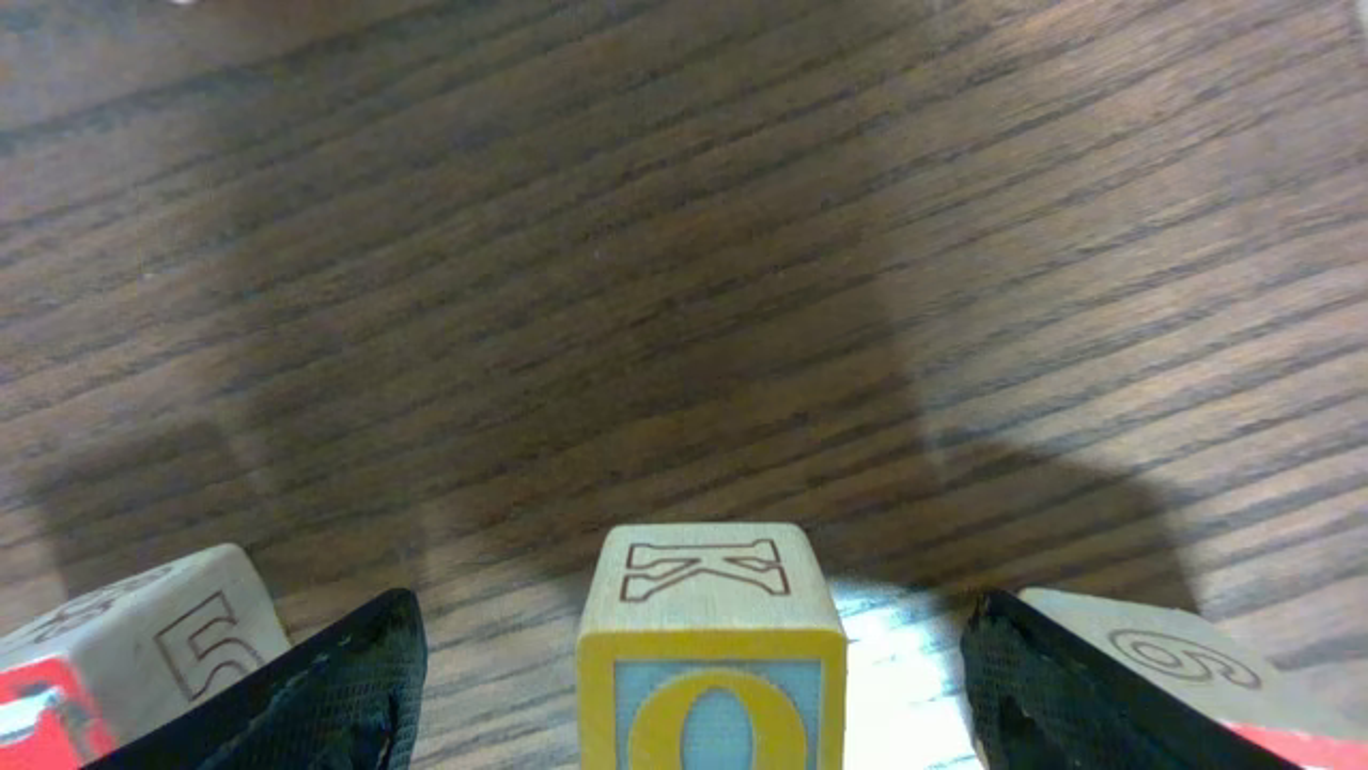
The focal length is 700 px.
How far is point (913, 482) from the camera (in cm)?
10.2
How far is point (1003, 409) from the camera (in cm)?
9.9
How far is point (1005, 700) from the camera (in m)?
0.081
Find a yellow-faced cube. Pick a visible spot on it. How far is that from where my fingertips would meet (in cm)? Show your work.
Where the fingertips would meet: pixel (682, 631), depth ≈ 9.5 cm
Yellow-faced cube: pixel (710, 655), depth ≈ 7.2 cm
Ahead = object depth - fingertip depth = 7.2 - 9.5 = -2.3 cm
Right of the fingertips ≈ 0.3 cm
Down from the fingertips ≈ -0.6 cm
Distance = sqrt(ahead^2 + right^2 + down^2) = sqrt((-2.3)^2 + 0.3^2 + (-0.6)^2) = 2.4 cm
